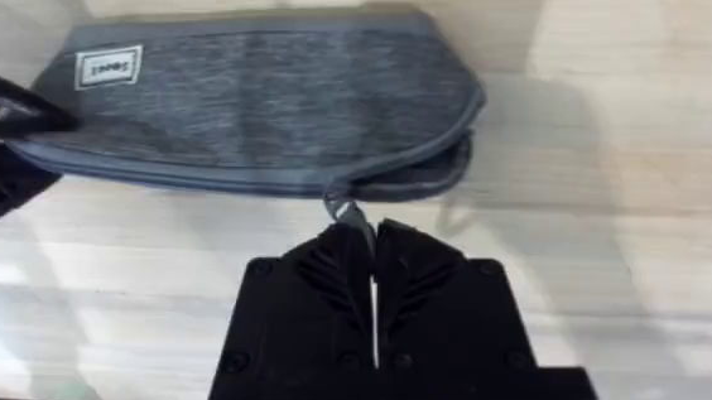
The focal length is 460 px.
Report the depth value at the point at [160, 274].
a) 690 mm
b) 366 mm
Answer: b)
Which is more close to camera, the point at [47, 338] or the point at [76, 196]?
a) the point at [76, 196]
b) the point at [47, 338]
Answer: a)
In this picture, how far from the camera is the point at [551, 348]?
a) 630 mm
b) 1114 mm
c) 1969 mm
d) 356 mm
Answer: d)
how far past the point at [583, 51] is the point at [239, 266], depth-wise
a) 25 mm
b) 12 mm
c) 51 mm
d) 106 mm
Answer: d)
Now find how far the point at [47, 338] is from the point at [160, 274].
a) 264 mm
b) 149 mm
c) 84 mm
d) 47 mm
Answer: b)
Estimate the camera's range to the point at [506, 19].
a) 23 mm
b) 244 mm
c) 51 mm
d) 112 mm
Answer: b)
